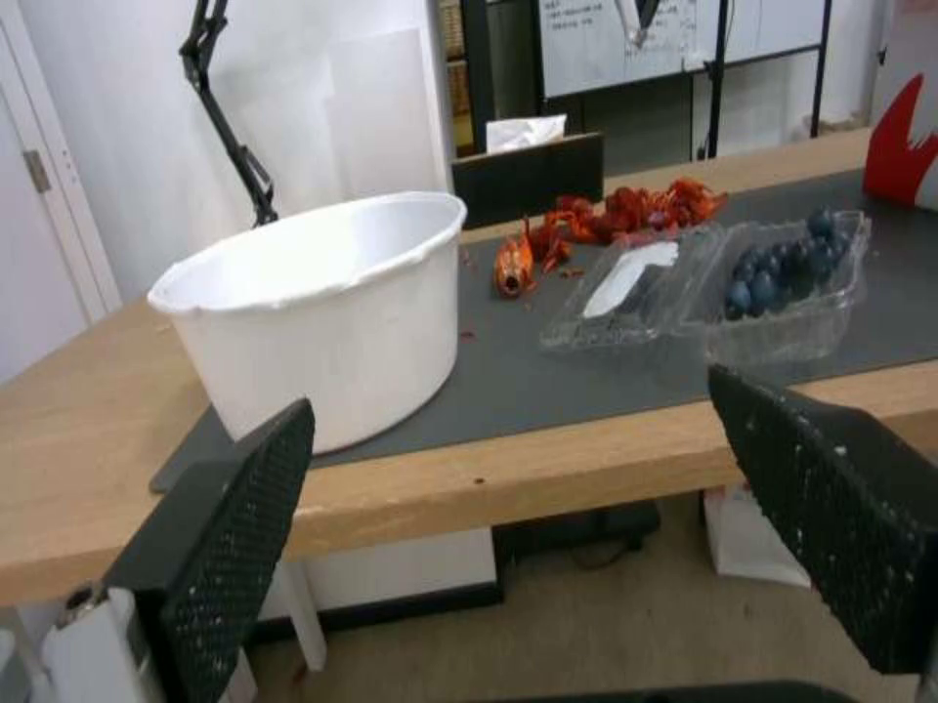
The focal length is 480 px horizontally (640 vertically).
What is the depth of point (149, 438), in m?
0.377
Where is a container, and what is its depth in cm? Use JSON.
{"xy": [327, 304], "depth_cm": 26.7}
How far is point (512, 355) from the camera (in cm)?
37.8
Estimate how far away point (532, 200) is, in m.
0.711
